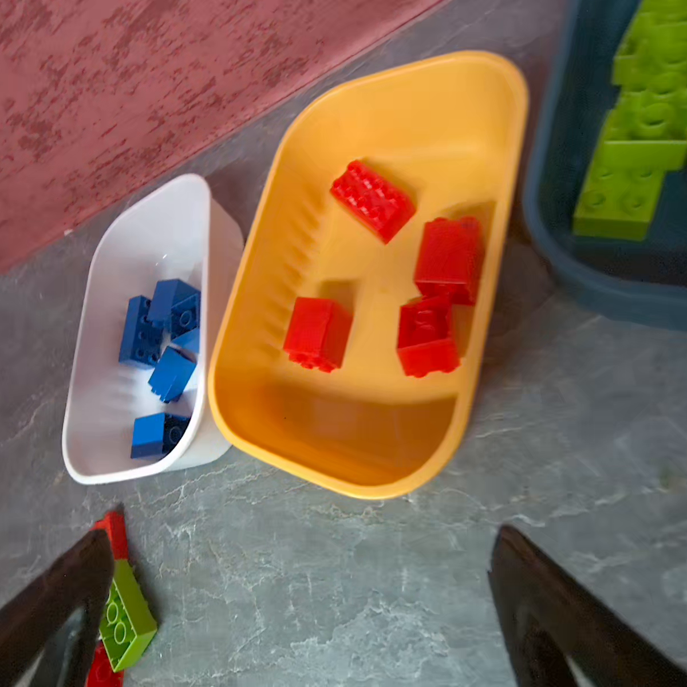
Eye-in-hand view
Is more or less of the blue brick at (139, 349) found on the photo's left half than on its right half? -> more
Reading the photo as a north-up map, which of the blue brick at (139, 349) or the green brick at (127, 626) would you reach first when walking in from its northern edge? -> the blue brick
